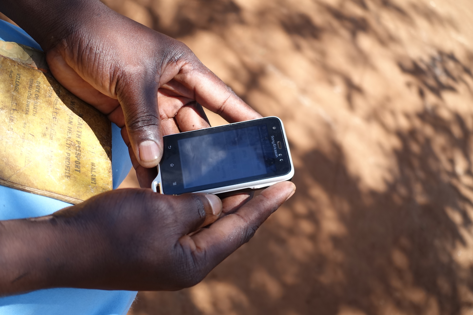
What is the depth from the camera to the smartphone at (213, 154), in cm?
63.4
